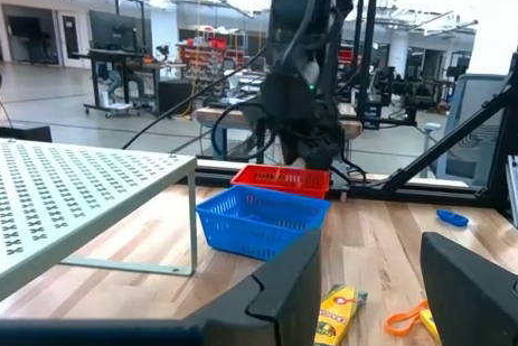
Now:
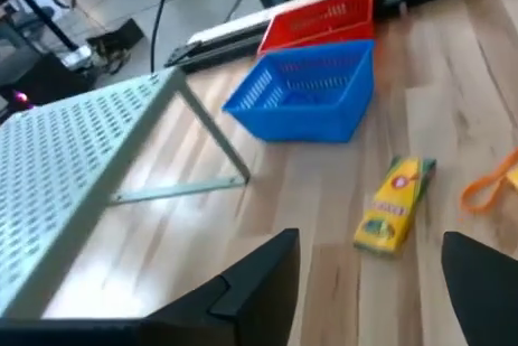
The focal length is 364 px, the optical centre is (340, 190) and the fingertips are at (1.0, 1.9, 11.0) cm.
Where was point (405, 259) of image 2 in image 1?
out of view
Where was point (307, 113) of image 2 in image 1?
[272, 231]
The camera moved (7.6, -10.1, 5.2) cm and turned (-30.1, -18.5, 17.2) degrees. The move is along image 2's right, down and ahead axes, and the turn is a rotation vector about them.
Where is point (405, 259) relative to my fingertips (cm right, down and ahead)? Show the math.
Match in image 1: out of view, so can't triangulate
Estimated depth ~ 28.0 cm
Right of the camera = (x - centre x) * depth / focal length = (405 - 340) * 28.0 / 364 = 5.0 cm
Down from the camera = (y - centre y) * depth / focal length = (259 - 190) * 28.0 / 364 = 5.3 cm
From the fingertips = (right, down, depth) - fingertips = (5.0, 5.3, 28.0) - (1.0, 1.9, 11.0) = (4.0, 3.4, 17.0) cm
Between the fingers? no
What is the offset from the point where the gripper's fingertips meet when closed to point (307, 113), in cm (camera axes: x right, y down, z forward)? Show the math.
Match in image 1: (272, 231)
Lens distortion: small
Corrected for the turn = (272, 231) rotated by (30.1, 18.5, -17.2) degrees = (376, 34)
Disparity in y = 34 - 113 = -79 px
Pixels from centre = 34 - 190 = -156 px
Depth = (focal length * move down - pixels from centre * move ahead) / disparity = (364 * (-10.1) - (-156) * 5.2) / (-79) = (-3676.4 - (-811.2)) / (-79) = -2865.2 / (-79) = 36.3 cm
Right of the camera = (x - centre x) * depth / focal length = (307 - 340) * 36.3 / 364 = -3.3 cm
Down from the camera = (y - centre y) * depth / focal length = (113 - 190) * 36.3 / 364 = -7.7 cm
From the fingertips = (right, down, depth) - fingertips = (-3.3, -7.7, 36.3) - (1.0, 1.9, 11.0) = (-4.3, -9.6, 25.3) cm
Between the fingers? no
